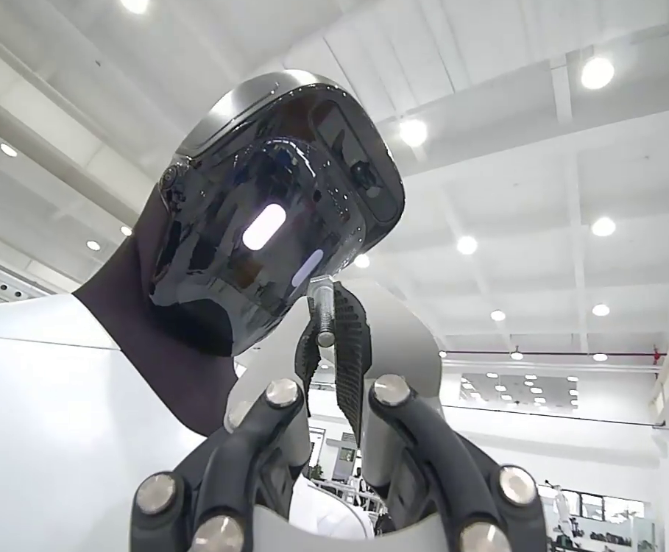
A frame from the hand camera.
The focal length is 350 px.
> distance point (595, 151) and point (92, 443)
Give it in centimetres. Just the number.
534
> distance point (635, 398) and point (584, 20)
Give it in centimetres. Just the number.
654
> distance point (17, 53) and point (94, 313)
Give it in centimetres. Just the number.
517
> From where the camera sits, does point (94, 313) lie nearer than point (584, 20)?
yep
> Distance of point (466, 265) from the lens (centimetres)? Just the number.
574
